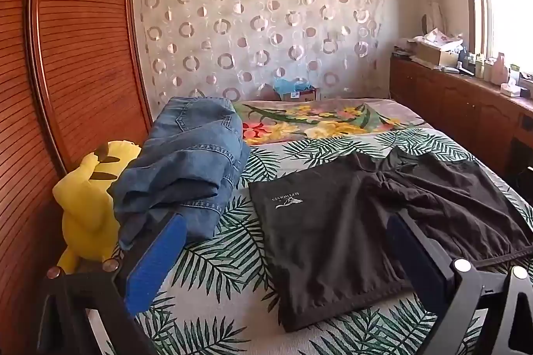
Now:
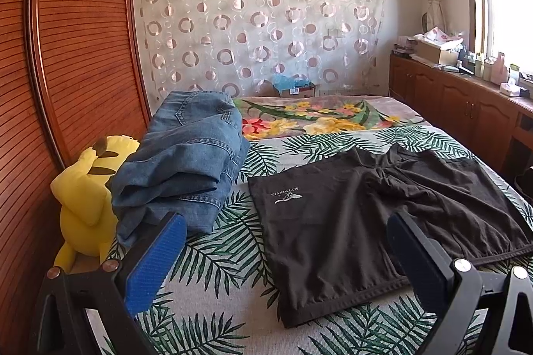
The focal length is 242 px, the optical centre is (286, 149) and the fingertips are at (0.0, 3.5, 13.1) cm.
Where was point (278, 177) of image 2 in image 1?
[279, 182]
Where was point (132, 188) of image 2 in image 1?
[134, 194]
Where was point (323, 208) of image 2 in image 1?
[324, 213]
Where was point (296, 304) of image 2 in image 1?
[297, 308]
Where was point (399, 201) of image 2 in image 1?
[399, 205]
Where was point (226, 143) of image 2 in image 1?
[227, 149]
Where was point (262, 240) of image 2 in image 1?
[263, 245]
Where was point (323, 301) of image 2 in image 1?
[323, 305]
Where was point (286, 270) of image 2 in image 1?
[287, 274]
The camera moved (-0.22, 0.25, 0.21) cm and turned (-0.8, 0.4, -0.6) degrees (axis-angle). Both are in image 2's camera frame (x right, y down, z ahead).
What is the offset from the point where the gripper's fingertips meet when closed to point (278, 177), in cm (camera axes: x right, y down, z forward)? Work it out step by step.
In image 1: (279, 182)
Lens distortion: small
Without the rotation = (279, 182) rotated by (0.8, -0.4, 0.6) degrees = (277, 178)
Disparity in x = 277 - 278 = -1 px, too small to triangulate
Estimated depth: about 38.8 cm
Right of the camera = (x - centre x) * depth / focal length = (278 - 286) * 38.8 / 242 = -1.3 cm
Down from the camera = (y - centre y) * depth / focal length = (177 - 149) * 38.8 / 242 = 4.5 cm
Offset = (right, down, depth) - fingertips = (-1.3, 4.5, 38.8) - (0.0, 3.5, 13.1) = (-1.3, 1.0, 25.7) cm
Is that point where the fingertips would close? no
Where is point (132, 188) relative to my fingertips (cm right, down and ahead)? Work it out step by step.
In image 1: (134, 194)
Lens distortion: too large to triangulate
Estimated depth: about 23.9 cm
Right of the camera: about -18.1 cm
Down from the camera: about 4.6 cm
Offset = (right, down, depth) - fingertips = (-18.1, 4.6, 23.9) - (0.0, 3.5, 13.1) = (-18.1, 1.1, 10.8) cm
Is that point where the fingertips would close? no
